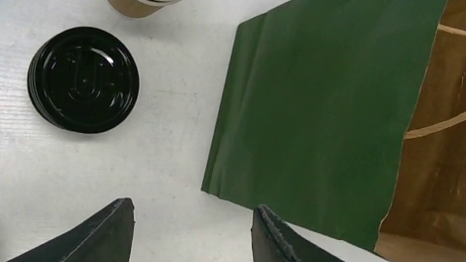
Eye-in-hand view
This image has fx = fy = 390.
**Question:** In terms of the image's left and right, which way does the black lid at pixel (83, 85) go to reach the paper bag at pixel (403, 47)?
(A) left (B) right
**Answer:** B

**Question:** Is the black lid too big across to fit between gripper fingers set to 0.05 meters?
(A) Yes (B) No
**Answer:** A

